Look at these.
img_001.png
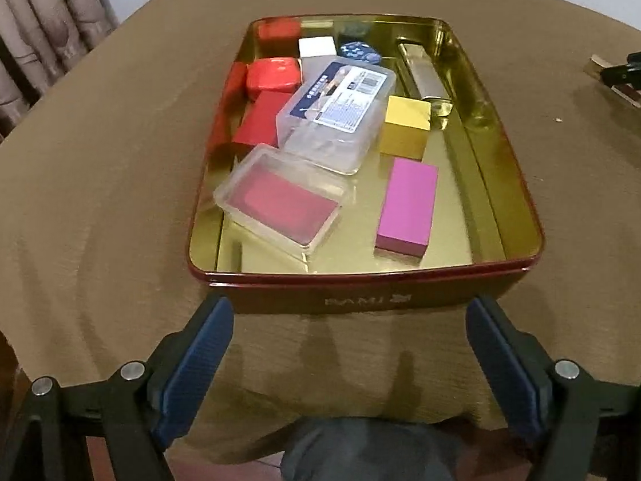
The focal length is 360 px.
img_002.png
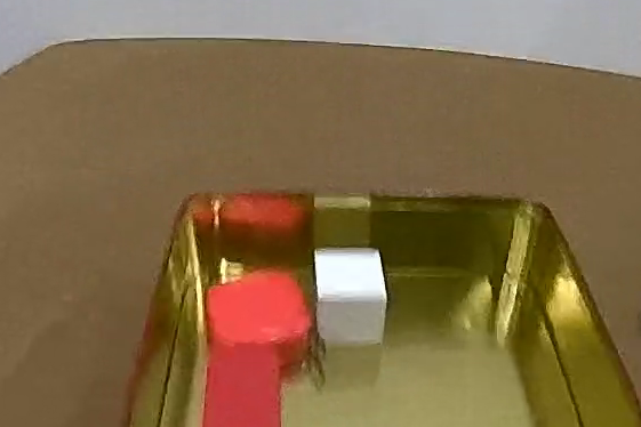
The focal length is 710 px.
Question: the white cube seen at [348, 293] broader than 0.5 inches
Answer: yes

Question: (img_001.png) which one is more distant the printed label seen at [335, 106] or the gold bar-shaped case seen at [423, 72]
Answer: The farther one is the gold bar-shaped case.

